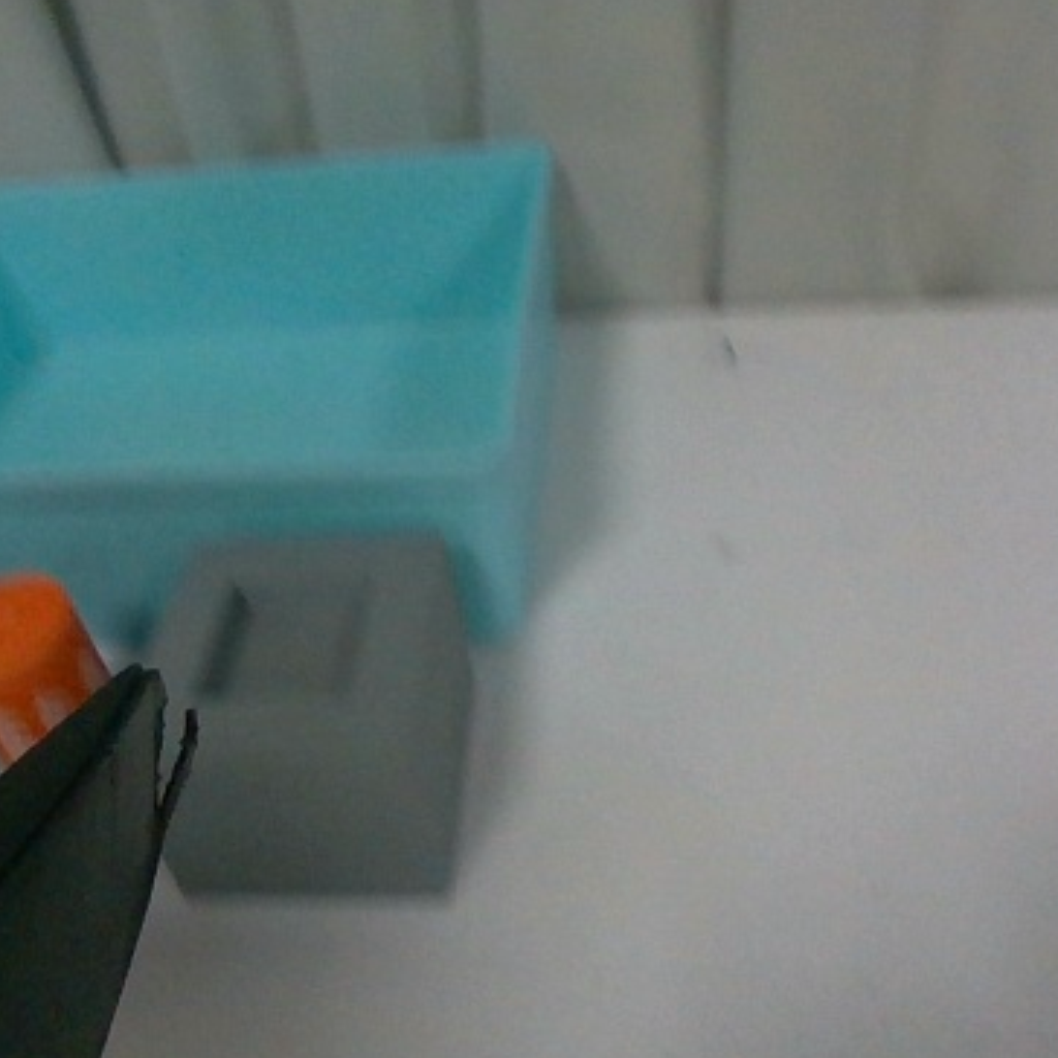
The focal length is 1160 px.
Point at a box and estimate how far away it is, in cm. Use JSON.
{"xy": [10, 356], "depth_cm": 63.1}
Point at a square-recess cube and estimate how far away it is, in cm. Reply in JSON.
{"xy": [321, 661], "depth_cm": 36.5}
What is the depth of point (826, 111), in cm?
52.2
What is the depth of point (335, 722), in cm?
33.0
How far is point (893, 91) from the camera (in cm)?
51.2
